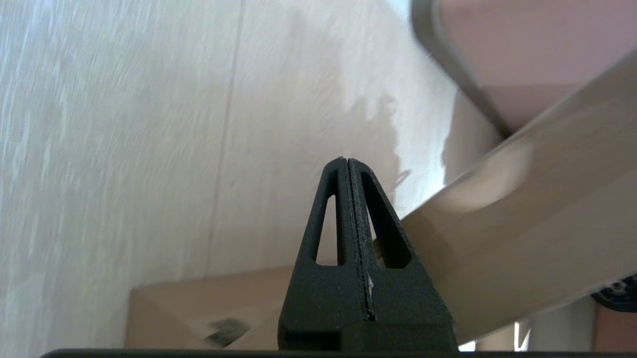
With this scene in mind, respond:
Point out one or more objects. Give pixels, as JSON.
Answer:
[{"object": "lid", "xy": [522, 224]}]

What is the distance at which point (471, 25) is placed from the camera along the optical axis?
0.503 metres
